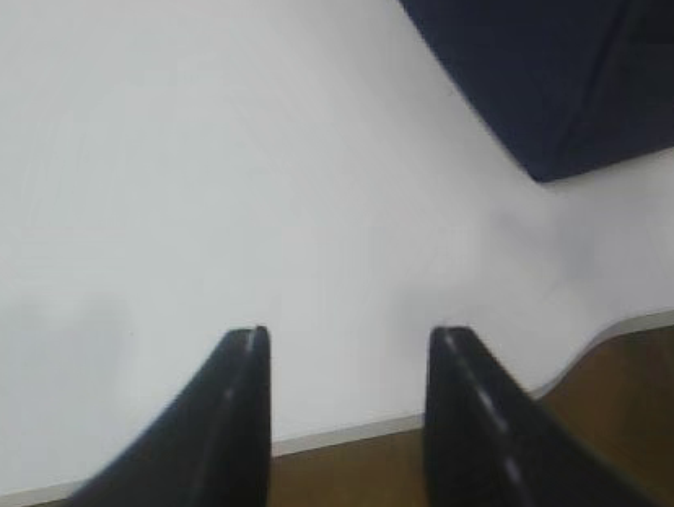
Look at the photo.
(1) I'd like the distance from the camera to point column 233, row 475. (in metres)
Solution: 0.09 m.
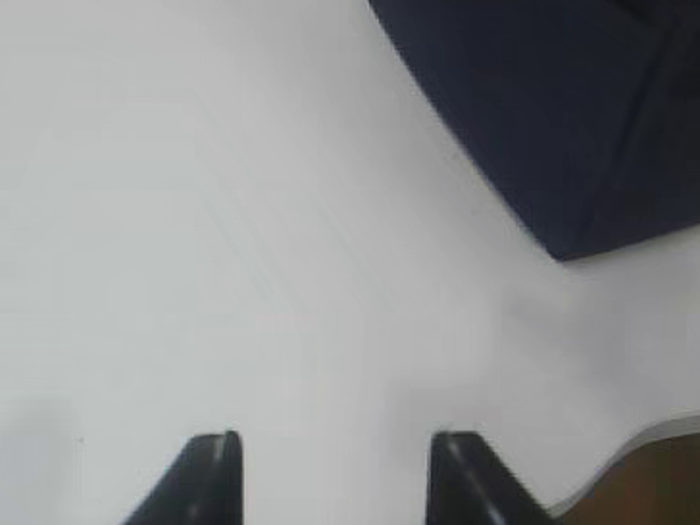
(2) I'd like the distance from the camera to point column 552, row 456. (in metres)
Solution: 0.37 m.
